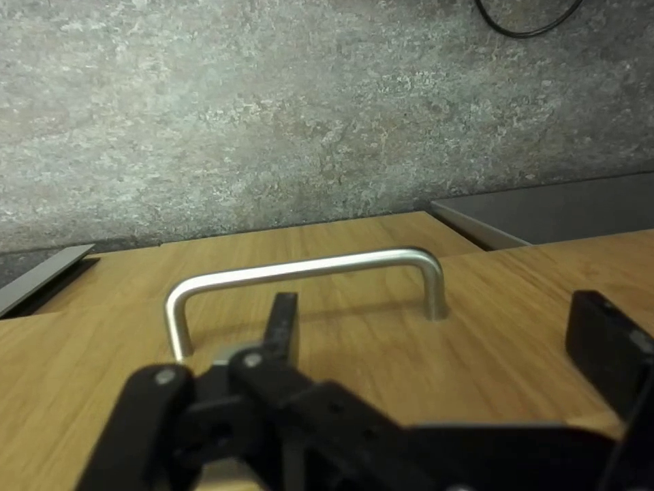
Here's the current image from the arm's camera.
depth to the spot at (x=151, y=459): 9cm
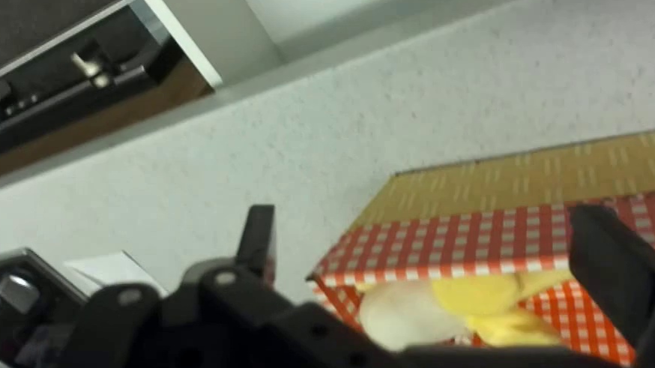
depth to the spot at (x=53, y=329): 65cm
